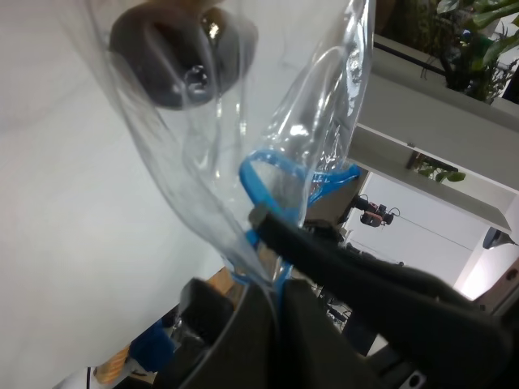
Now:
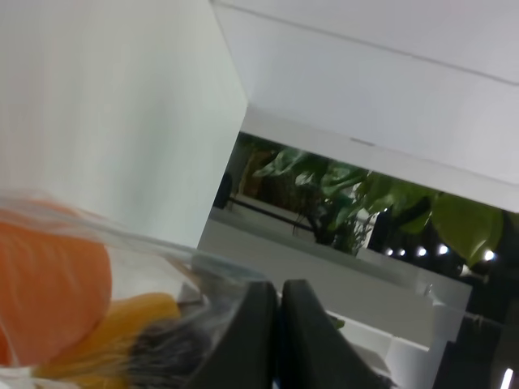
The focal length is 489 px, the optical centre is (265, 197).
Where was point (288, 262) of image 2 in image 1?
[411, 108]
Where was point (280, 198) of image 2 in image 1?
[410, 35]
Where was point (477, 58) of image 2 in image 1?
out of view
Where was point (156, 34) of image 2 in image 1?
out of view
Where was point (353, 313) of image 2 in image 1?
[479, 167]
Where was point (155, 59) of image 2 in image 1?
out of view
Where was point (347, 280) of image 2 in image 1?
[477, 132]
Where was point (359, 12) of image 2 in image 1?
out of view
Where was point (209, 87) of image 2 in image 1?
out of view
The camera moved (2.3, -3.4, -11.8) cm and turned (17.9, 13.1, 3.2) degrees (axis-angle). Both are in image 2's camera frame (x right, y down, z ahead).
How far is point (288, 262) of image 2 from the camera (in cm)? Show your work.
Same point in image 1: (411, 108)
Lens distortion: small
Without the rotation = (411, 108) rotated by (-17.9, -13.1, -3.2) degrees = (293, 259)
Shift in x = 293 - 288 = 5 px, too small to triangulate
Depth by eye ≈ 376.2 cm
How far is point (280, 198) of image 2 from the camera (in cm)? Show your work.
Same point in image 1: (410, 35)
Lens distortion: small
Without the rotation = (410, 35) rotated by (-17.9, -13.1, -3.2) degrees = (285, 193)
Shift in x = 285 - 280 = 5 px, too small to triangulate
Depth by eye ≈ 461.1 cm
